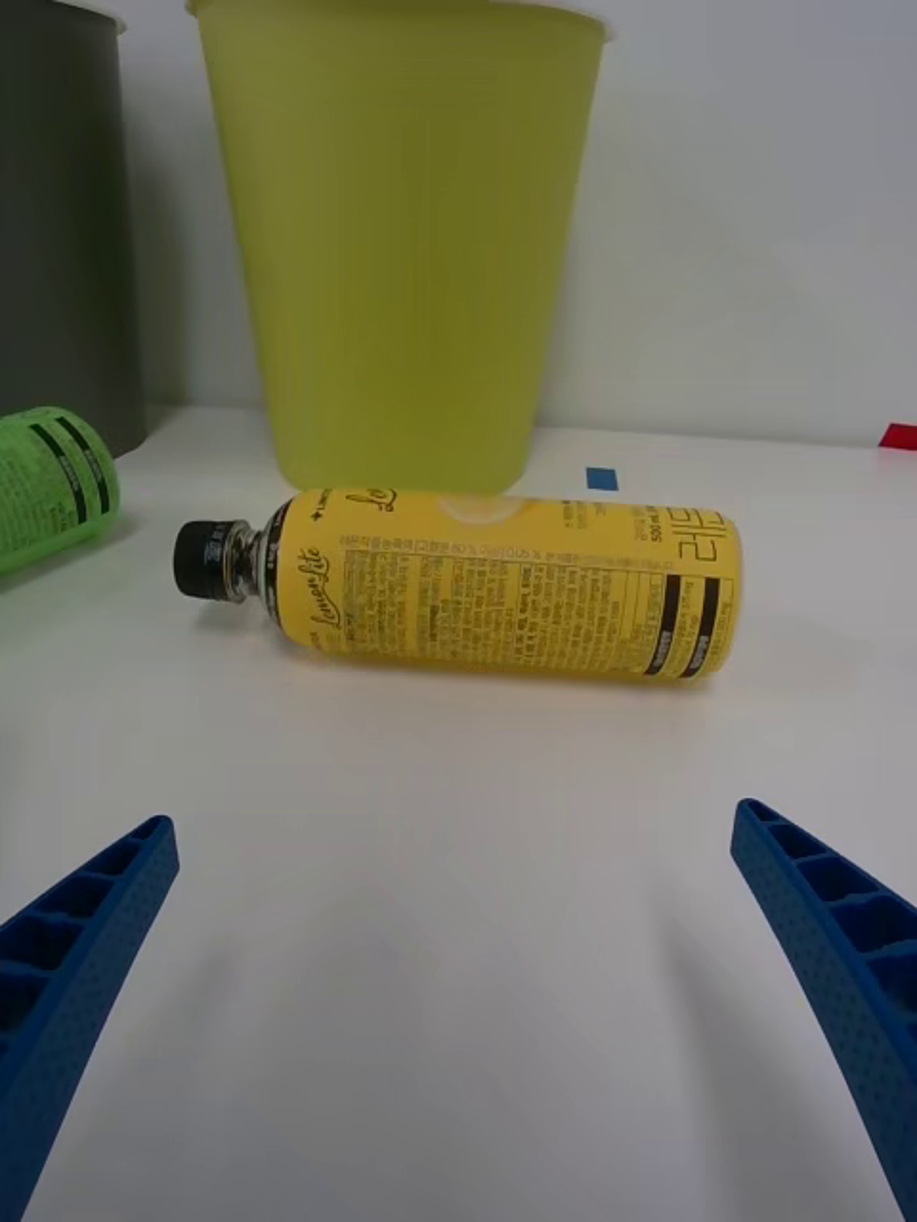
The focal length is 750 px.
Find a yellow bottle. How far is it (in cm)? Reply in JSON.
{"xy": [501, 585], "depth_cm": 25.8}
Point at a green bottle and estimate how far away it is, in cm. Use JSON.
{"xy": [50, 482], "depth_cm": 32.6}
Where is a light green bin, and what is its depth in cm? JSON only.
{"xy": [407, 241], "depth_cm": 34.4}
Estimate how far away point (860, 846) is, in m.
0.225
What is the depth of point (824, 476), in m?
0.502
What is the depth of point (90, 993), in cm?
10.6
